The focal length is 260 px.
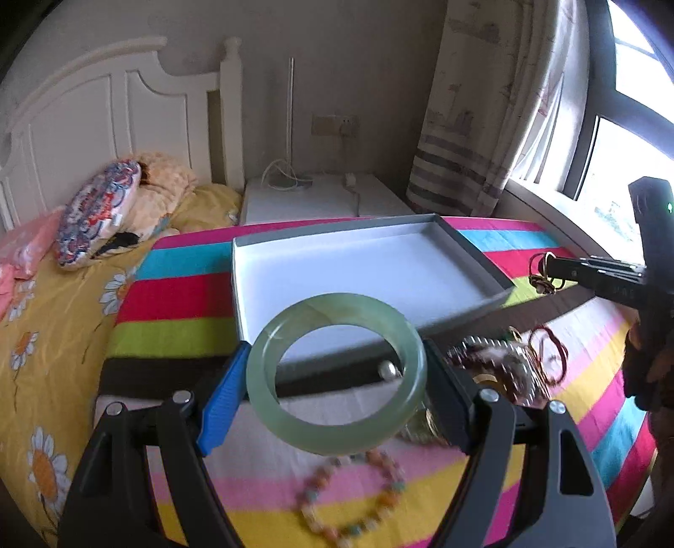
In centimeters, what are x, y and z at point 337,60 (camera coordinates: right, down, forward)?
(0.4, -76.2, 67.8)

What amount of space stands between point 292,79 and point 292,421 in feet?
2.991

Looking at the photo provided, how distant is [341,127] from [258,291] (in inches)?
32.91

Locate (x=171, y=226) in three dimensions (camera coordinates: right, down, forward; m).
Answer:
(-0.480, -0.150, 0.641)

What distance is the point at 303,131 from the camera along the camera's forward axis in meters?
0.833

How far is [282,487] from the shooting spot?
0.127m

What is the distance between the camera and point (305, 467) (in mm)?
139

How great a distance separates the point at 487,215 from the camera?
0.623 metres

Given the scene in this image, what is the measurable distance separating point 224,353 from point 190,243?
0.629ft

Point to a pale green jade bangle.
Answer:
(337, 439)

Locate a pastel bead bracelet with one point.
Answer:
[350, 502]

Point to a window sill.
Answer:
(548, 211)

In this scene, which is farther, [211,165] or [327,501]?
[211,165]

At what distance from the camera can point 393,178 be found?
1051 mm

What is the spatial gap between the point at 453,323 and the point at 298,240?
0.198 meters

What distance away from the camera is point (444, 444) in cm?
15.4

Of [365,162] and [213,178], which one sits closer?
[213,178]

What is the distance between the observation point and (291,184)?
0.847 metres

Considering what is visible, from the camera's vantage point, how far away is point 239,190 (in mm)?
881

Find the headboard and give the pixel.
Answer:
(126, 106)

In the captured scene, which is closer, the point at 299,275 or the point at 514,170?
the point at 299,275

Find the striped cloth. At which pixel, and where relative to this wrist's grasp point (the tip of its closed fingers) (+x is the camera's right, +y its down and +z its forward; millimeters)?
(168, 304), offset (-179, -7, 104)
